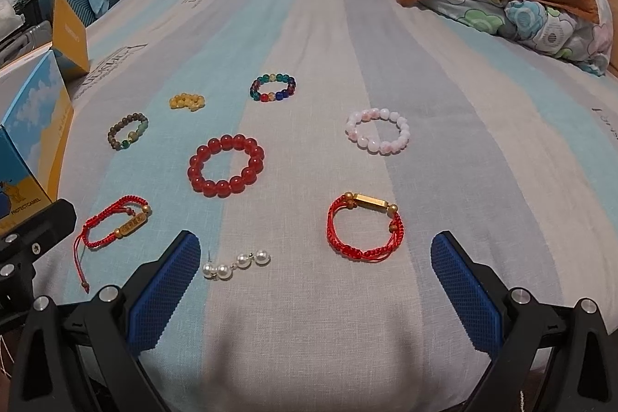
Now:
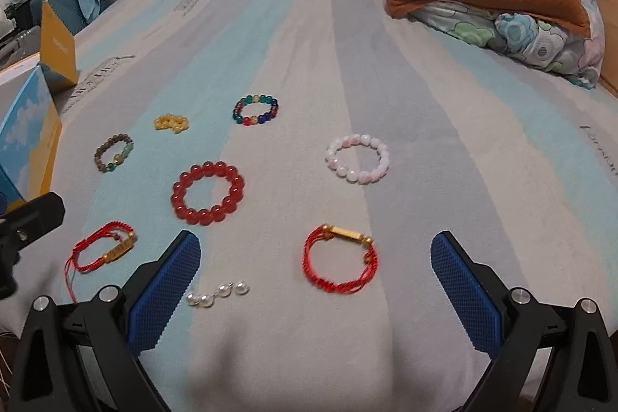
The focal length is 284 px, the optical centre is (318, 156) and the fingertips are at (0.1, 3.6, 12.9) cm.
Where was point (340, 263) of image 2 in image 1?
[365, 231]
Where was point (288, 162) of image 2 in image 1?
[307, 135]
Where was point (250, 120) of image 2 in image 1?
[268, 97]
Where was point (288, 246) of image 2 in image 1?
[311, 214]
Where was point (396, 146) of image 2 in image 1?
[415, 120]
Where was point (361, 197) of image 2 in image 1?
[383, 167]
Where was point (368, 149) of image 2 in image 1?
[388, 122]
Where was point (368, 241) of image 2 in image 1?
[393, 208]
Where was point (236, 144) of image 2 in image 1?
[253, 119]
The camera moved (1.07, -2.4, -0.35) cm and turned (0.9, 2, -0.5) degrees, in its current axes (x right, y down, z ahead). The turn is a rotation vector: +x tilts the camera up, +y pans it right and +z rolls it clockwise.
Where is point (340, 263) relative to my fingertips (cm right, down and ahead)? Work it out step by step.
Same point in image 1: (365, 231)
Lens distortion: too large to triangulate
Depth by eye ≈ 21.9 cm
Right of the camera ≈ 1.8 cm
Down from the camera ≈ 8.7 cm
Offset = (right, down, depth) - fingertips = (1.8, 8.7, 21.9) - (0.1, 3.6, 12.9) = (1.7, 5.1, 9.0) cm
Would the fingertips close on that exact spot? no
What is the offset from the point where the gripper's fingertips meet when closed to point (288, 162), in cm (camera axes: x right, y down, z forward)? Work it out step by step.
Same point in image 1: (307, 135)
Lens distortion: small
With the camera's turn undone = (307, 135) rotated by (-0.9, -2, 0.5) degrees = (297, 139)
Parallax in y = 139 - 162 = -23 px
Pixels from centre = 139 - 156 = -17 px
Depth = (focal length * move down - pixels from centre * move ahead) / parallax = (284 * (-2.4) - (-17) * (-0.35)) / (-23) = (-681.6 - 5.95) / (-23) = -687.55 / (-23) = 29.9 cm
Right of the camera = (x - centre x) * depth / focal length = (288 - 318) * 29.9 / 284 = -3.2 cm
Down from the camera = (y - centre y) * depth / focal length = (162 - 156) * 29.9 / 284 = 0.6 cm
Offset = (right, down, depth) - fingertips = (-3.2, 0.6, 29.9) - (0.1, 3.6, 12.9) = (-3.3, -3.0, 17.0) cm
Would the fingertips close on that exact spot? no
